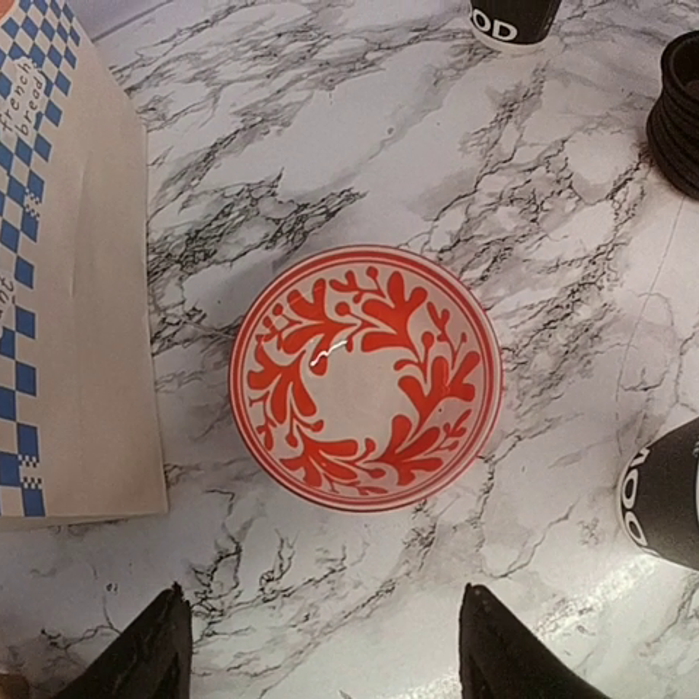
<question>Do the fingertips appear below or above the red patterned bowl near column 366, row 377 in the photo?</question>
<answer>below</answer>
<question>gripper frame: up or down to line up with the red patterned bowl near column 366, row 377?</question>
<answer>down</answer>
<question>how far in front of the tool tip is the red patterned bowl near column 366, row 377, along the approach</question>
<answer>15.7 centimetres</answer>
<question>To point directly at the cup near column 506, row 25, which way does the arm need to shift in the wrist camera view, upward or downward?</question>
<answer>up</answer>
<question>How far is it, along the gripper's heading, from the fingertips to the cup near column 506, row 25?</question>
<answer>30.3 centimetres</answer>
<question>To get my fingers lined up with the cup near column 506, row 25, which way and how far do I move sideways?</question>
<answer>right by 13.6 centimetres</answer>
